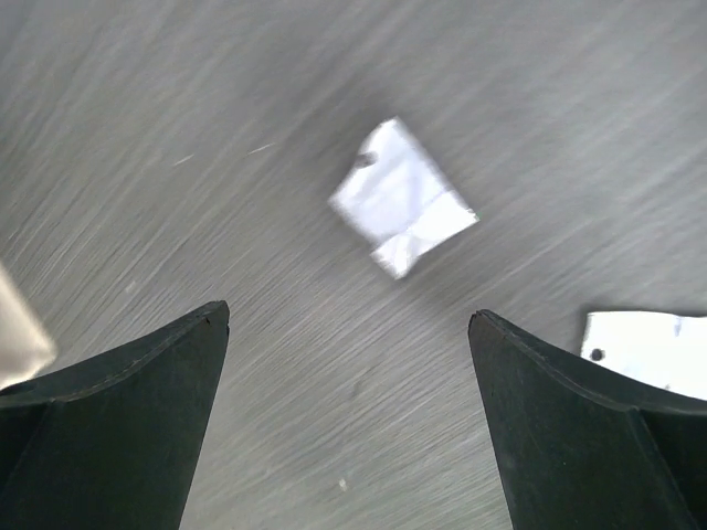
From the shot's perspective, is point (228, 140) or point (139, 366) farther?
point (228, 140)

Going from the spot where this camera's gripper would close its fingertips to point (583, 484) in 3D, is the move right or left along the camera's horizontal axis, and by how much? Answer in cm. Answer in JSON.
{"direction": "right", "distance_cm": 4.4}

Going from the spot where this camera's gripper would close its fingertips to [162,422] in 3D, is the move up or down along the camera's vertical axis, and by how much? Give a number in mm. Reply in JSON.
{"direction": "down", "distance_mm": 19}

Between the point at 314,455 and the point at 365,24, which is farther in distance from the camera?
the point at 314,455

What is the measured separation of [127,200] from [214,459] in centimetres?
19.0

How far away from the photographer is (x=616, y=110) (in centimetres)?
19.6

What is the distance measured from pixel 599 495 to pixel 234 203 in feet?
0.728

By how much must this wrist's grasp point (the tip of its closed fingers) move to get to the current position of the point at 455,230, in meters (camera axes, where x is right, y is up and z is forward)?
(0.055, 0.036, 0.076)

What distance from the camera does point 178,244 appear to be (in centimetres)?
26.6

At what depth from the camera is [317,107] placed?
224 millimetres

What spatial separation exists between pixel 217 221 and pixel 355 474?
0.614 ft

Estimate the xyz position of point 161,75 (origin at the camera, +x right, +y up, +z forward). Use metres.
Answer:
(-0.107, 0.105, 0.237)

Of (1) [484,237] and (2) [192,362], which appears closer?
(2) [192,362]

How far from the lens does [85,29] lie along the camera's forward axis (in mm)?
238

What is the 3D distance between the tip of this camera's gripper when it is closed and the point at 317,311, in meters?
0.111

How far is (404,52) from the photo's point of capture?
208mm

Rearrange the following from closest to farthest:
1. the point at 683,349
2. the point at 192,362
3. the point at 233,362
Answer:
the point at 192,362, the point at 683,349, the point at 233,362

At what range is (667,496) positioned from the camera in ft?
0.197

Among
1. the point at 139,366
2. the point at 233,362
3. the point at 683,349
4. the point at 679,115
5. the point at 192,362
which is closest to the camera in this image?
the point at 139,366

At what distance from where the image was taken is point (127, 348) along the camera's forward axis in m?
0.102

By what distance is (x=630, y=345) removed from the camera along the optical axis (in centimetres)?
21.9

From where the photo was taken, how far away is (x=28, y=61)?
25.1 centimetres

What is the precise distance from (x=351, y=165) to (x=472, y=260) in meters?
0.081

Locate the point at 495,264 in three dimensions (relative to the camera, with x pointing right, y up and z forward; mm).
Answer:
(74, 0, 228)

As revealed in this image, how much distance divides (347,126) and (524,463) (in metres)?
0.176

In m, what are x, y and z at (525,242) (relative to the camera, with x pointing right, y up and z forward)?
(0.087, 0.011, 0.221)

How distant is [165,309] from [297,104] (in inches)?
6.21
